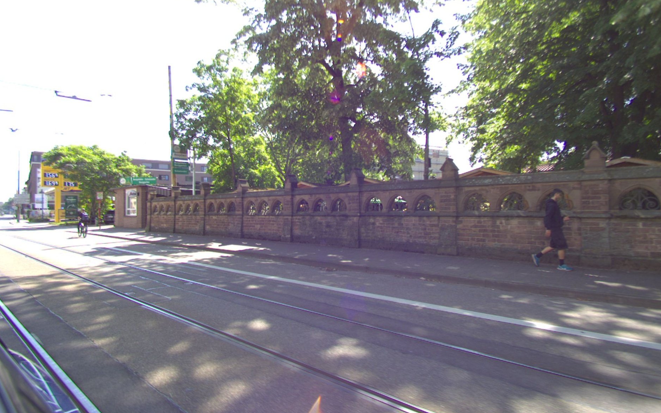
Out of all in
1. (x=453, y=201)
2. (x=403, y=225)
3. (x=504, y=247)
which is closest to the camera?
(x=504, y=247)

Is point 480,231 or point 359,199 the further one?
point 359,199

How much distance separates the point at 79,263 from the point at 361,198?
365 inches

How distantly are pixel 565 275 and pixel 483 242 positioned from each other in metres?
2.43

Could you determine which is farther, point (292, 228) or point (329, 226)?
point (292, 228)

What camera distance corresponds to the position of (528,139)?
12734 millimetres

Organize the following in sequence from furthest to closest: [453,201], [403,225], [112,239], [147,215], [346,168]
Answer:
[147,215] > [112,239] > [346,168] > [403,225] > [453,201]

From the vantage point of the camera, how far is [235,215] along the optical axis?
692 inches

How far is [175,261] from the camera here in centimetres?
1134

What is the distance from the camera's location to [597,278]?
293 inches

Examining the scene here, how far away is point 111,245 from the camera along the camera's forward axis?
57.6ft

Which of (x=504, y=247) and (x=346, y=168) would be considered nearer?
(x=504, y=247)

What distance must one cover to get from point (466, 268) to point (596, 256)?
2.81 metres

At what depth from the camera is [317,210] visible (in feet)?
47.2

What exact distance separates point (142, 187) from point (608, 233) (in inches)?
1134

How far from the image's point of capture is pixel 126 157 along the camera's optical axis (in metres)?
41.8

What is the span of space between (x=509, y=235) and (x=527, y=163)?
20.5m

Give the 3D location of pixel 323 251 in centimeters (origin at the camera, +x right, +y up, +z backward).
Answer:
(-26, -160, -1296)

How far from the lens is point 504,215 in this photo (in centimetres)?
966

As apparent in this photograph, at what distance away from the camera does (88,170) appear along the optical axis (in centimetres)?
3649

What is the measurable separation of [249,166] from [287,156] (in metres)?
19.1

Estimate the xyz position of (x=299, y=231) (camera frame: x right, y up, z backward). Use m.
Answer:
(-1.28, -0.99, -14.63)

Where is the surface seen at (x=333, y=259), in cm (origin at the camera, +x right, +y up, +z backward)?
(10, -161, -1104)
